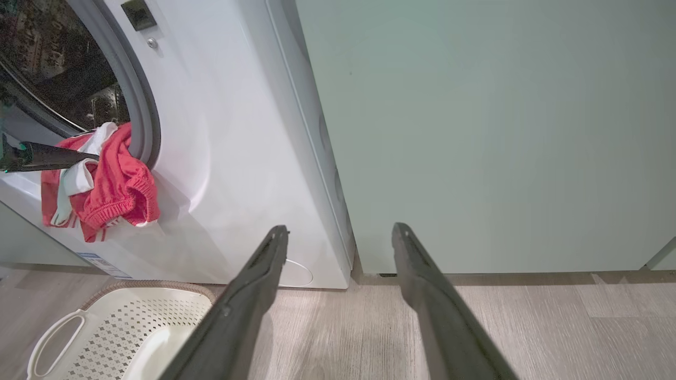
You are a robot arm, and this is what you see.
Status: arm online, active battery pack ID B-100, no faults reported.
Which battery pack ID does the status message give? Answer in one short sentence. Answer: The active battery pack ID is B-100.
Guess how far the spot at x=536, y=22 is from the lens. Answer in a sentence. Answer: It's roughly 168 mm from the lens.
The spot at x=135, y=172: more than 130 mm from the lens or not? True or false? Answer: true
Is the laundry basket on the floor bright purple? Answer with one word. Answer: No
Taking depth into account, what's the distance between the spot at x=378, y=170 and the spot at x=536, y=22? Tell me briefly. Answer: Around 170 mm, point to point.
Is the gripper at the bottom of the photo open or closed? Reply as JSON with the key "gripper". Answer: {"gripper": "open"}
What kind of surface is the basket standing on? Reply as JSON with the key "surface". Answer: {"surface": "wood-look floor"}
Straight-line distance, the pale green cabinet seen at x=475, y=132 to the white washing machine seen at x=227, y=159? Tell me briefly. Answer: About 252 mm, straight-line.
